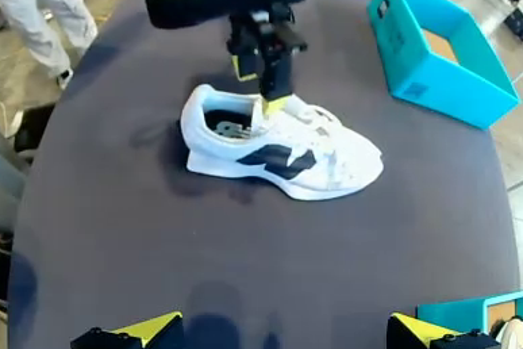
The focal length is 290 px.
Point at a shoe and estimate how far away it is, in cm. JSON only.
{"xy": [300, 149], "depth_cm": 34.2}
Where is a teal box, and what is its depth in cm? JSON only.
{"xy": [472, 91], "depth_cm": 46.1}
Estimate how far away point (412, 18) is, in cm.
42.7
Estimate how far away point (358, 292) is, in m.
0.390
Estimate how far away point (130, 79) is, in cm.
40.6
